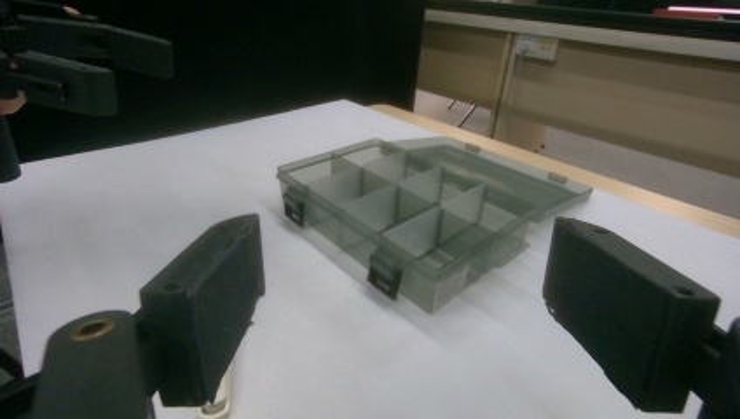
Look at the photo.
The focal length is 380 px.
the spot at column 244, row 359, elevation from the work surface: 0 mm
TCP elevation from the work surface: 132 mm
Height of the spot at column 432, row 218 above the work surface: 39 mm
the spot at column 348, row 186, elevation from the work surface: 29 mm
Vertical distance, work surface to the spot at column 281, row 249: 0 mm
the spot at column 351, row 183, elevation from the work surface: 31 mm
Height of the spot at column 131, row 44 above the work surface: 153 mm
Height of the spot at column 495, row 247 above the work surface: 37 mm
